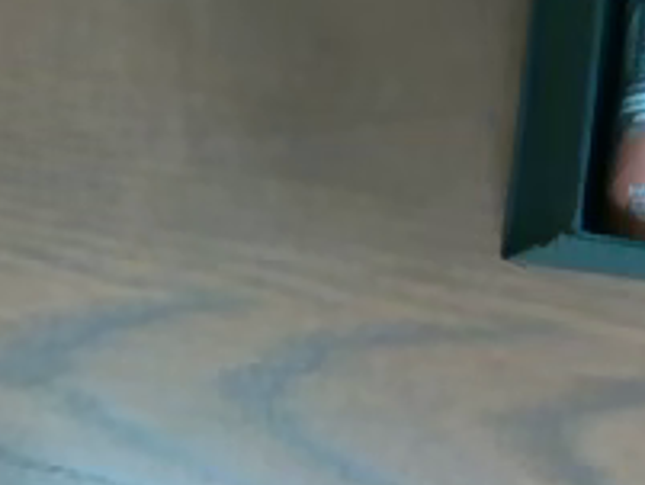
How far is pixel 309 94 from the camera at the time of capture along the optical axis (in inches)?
17.18

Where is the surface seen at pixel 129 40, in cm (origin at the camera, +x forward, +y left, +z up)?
(43.4, 8.2, 8.6)

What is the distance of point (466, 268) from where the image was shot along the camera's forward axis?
0.432 m

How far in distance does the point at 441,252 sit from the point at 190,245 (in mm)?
100

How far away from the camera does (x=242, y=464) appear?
0.417 meters

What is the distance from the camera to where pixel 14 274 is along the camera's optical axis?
1.375 ft

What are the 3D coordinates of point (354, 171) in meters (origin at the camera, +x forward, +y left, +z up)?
(0.434, -0.011, 0.029)

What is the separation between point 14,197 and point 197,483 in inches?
5.47

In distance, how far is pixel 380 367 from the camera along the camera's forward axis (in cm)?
42.5

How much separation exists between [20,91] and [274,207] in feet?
0.387

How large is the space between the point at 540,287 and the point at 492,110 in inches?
2.88

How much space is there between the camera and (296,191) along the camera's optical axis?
1.415 ft

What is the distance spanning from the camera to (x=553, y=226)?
37.4 centimetres

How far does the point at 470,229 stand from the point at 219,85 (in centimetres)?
11.7

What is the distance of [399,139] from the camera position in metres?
0.437

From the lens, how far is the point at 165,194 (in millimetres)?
427

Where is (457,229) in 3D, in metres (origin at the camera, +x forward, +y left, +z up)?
(0.434, -0.051, 0.005)

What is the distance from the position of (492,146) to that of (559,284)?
60 mm
